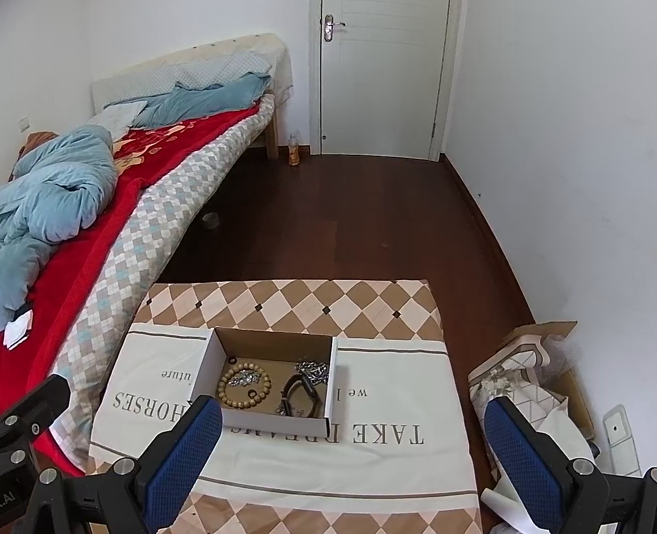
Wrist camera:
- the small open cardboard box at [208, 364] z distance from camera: 40.4 cm.
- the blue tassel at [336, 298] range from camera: No blue tassel in this image.
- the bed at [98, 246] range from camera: 62.7 cm.
